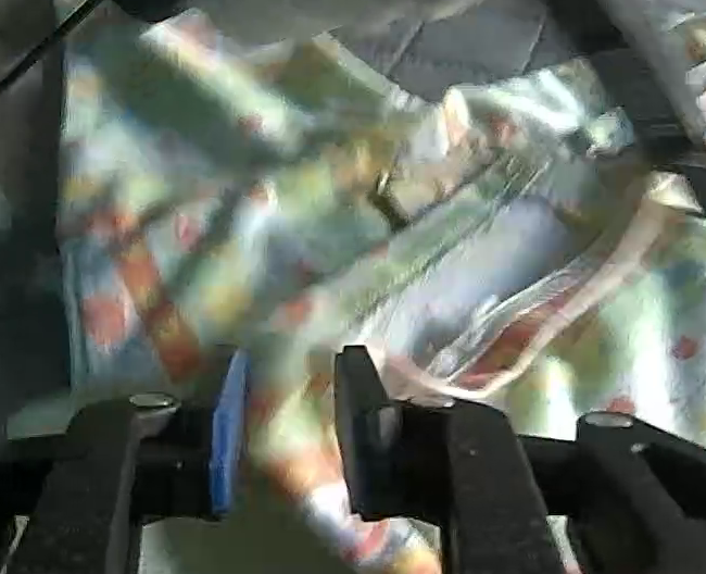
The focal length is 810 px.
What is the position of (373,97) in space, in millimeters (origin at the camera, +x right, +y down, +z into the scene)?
(8, -70, 292)

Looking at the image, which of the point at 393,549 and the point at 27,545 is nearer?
the point at 27,545

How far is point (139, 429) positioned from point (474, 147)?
0.652ft

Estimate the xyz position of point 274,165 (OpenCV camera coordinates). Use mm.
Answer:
(-26, -40, 262)

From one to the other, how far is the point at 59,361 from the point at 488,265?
0.416 ft

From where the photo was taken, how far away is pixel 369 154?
261 millimetres

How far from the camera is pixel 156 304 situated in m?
0.214

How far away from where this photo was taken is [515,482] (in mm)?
81

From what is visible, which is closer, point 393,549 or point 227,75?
point 393,549

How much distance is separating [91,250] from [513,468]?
17.9 cm

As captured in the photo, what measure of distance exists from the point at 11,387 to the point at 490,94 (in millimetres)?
193

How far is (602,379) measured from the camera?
20.3 cm

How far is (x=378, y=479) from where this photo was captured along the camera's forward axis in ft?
0.322

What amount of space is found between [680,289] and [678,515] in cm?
16.5

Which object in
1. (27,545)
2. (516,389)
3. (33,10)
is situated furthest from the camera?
(33,10)

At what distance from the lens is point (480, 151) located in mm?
267

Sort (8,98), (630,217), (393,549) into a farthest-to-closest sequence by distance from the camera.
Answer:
(8,98) > (630,217) > (393,549)

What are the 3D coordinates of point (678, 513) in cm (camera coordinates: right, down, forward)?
(3.1, 2.2, 7.1)

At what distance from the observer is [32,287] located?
0.768 ft

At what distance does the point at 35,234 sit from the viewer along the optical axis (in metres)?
0.248

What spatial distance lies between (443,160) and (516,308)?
64 millimetres

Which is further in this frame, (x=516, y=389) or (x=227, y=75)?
(x=227, y=75)

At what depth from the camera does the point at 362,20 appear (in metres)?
0.208
